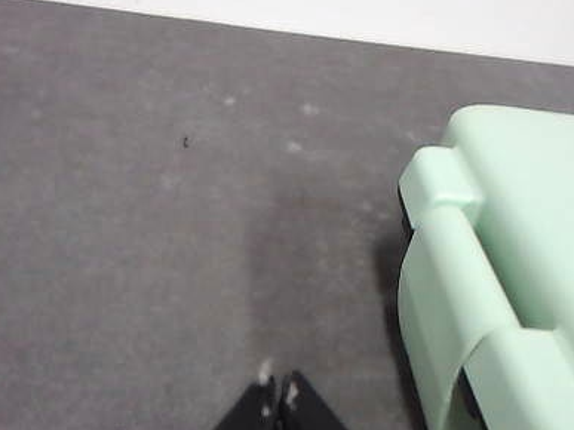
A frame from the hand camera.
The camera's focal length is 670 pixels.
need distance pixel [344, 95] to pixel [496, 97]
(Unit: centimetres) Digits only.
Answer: 14.8
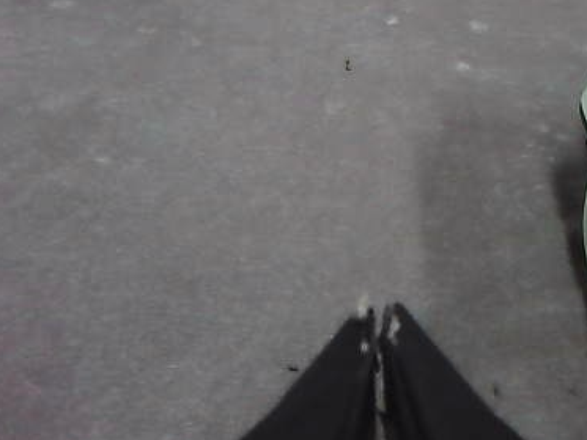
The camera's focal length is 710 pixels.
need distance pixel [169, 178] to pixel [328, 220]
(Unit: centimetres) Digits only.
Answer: 8.2
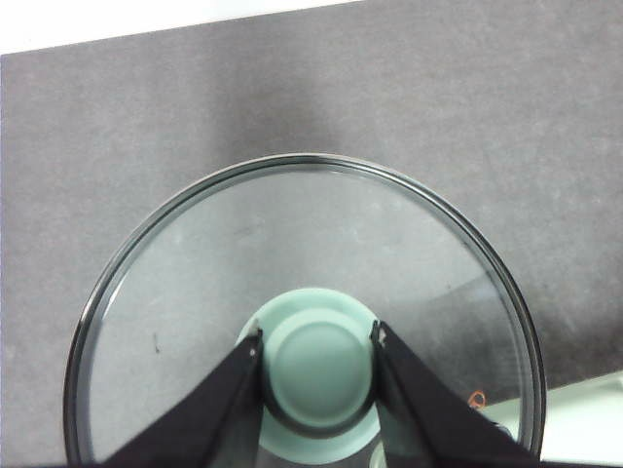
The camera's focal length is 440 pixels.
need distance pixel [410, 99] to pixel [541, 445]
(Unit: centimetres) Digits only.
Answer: 32.5
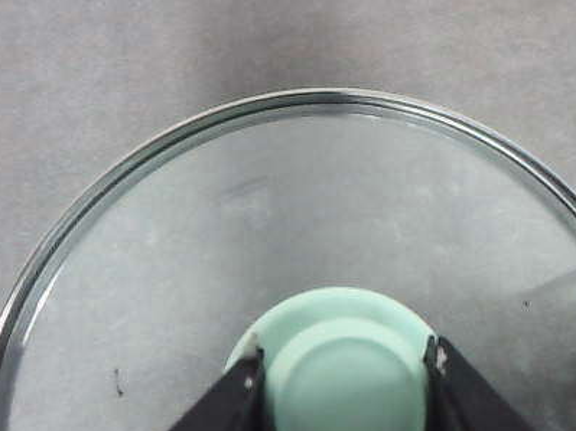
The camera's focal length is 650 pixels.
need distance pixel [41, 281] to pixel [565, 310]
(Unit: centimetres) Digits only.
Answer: 29.2
